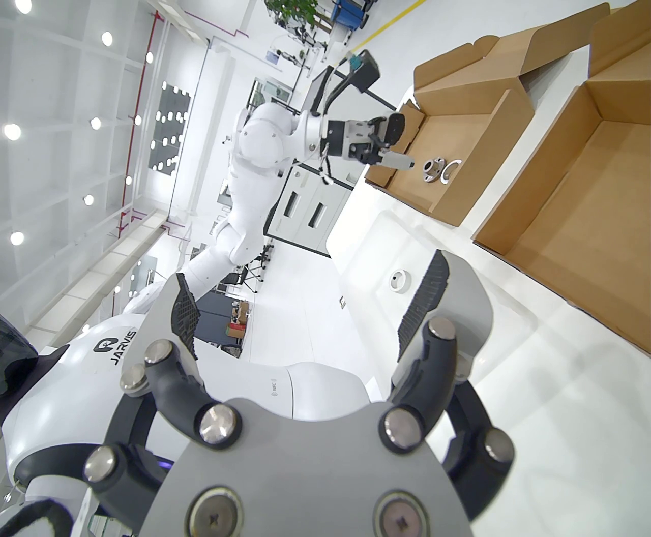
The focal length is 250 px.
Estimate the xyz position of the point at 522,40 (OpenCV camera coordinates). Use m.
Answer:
(0.461, -0.483, 0.461)

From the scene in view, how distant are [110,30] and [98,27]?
26.3 cm

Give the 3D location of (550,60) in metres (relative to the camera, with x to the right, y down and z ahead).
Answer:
(0.356, -0.300, 0.312)

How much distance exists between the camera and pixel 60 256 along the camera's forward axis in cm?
418.5

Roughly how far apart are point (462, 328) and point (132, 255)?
661.6 cm

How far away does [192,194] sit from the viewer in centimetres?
590.3

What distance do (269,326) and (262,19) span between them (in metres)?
5.952

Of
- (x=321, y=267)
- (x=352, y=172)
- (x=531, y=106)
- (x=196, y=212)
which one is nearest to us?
(x=531, y=106)

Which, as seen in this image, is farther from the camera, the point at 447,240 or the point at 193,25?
the point at 193,25

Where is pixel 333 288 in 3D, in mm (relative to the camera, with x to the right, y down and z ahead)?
(206, 280, 2518)

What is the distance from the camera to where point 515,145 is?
0.364 metres

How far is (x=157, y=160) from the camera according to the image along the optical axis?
221.42 inches

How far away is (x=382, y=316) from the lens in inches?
21.16

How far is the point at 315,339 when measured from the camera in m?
2.562

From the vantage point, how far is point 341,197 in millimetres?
1200

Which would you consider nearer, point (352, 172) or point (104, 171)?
point (352, 172)

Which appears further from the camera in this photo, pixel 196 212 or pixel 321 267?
pixel 196 212

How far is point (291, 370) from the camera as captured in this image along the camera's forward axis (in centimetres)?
54.1

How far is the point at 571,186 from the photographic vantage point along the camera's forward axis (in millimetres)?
274

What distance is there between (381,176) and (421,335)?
0.661 metres

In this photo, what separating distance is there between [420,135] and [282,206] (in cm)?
66.7

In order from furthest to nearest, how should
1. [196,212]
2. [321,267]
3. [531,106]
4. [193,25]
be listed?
1. [196,212]
2. [193,25]
3. [321,267]
4. [531,106]

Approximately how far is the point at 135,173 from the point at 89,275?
245.3 cm
